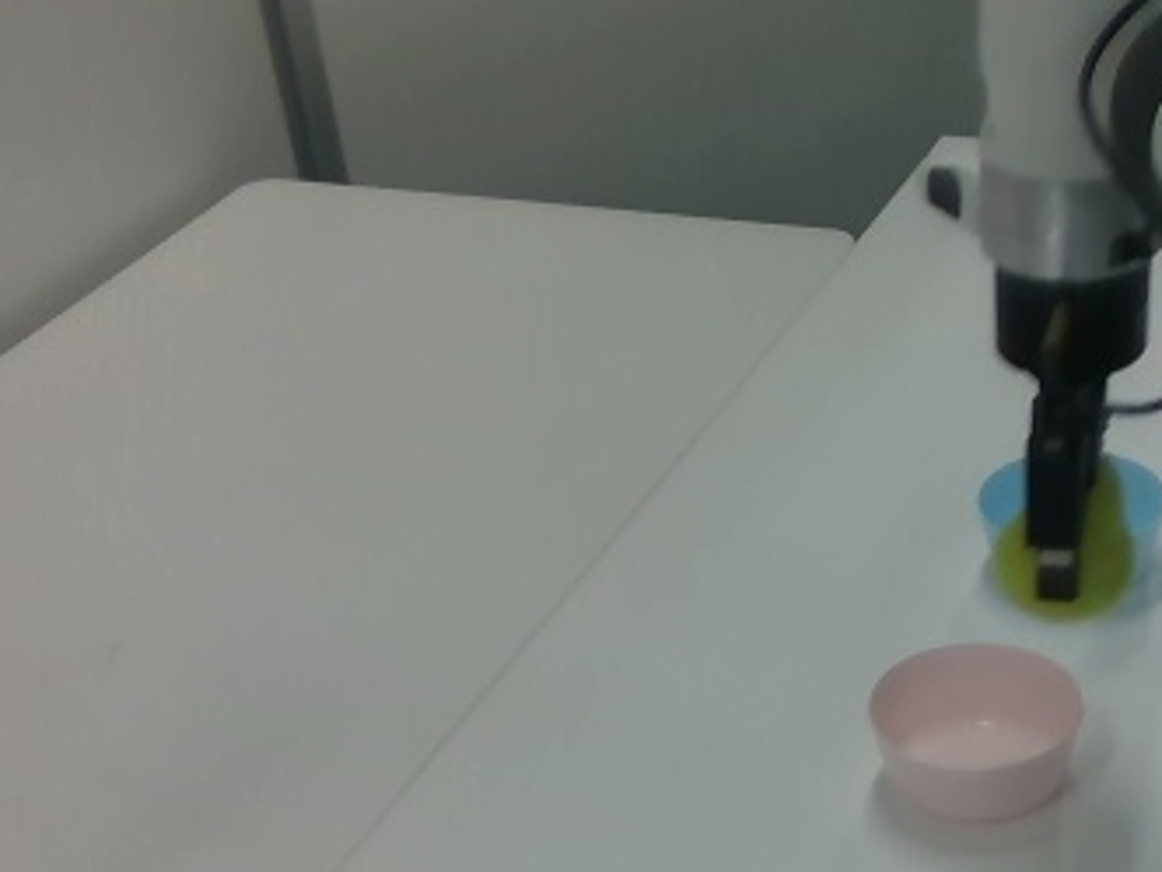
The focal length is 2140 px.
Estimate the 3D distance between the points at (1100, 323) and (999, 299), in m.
0.052
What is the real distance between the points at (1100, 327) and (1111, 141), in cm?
9.1
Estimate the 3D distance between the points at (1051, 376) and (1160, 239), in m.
0.079
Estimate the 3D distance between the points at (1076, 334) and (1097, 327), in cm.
1.0
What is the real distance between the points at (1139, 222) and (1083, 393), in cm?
9.0
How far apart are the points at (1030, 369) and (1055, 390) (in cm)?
1.5
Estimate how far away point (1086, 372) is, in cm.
100.2
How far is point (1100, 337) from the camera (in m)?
0.993
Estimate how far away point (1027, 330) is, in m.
0.999
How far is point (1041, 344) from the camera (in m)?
0.998
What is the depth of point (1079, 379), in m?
1.004
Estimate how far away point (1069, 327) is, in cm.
98.9
